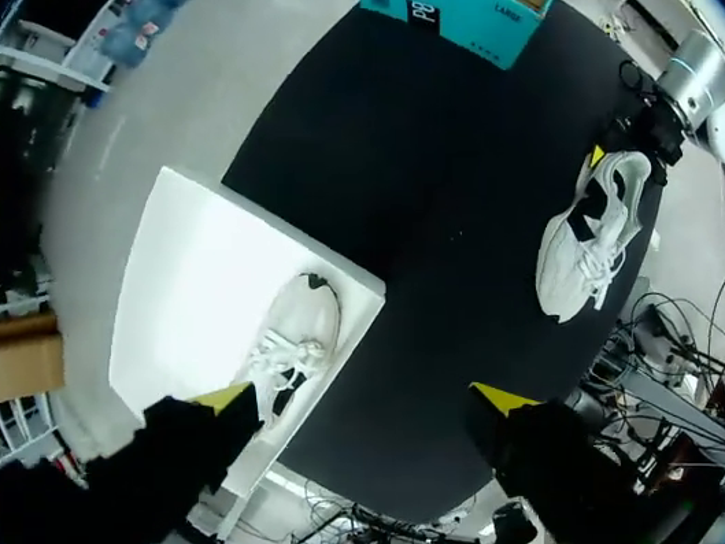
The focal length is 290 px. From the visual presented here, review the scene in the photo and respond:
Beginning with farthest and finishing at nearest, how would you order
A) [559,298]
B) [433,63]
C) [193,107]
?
[193,107]
[433,63]
[559,298]

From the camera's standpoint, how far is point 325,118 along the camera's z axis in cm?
39.0

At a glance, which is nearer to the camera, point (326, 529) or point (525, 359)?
point (525, 359)

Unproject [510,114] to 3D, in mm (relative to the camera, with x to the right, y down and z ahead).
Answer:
(231, -250, 361)

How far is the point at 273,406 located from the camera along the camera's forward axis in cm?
34.3

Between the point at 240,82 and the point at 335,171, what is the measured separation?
1.264 m

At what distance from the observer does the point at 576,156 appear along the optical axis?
1.162 feet

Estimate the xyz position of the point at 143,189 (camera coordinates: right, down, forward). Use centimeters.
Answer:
(-125.5, -49.4, 126.1)

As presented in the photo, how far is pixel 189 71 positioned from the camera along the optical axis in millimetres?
1165

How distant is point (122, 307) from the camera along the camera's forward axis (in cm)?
31.3

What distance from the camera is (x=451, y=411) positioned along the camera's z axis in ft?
1.346

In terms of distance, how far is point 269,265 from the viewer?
40.9 centimetres

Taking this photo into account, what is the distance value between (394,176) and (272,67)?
4.133ft

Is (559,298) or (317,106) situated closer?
(559,298)

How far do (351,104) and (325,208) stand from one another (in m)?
0.168

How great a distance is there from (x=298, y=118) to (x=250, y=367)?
367mm

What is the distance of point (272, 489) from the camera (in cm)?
134.2

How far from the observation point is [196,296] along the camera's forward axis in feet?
1.399

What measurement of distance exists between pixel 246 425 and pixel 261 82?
1520 millimetres

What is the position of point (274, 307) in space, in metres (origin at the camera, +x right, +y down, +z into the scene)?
(-0.111, 0.045, 0.354)

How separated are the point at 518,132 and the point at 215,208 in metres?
0.489

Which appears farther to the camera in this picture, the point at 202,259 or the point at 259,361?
the point at 202,259

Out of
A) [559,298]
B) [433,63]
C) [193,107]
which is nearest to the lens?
[559,298]
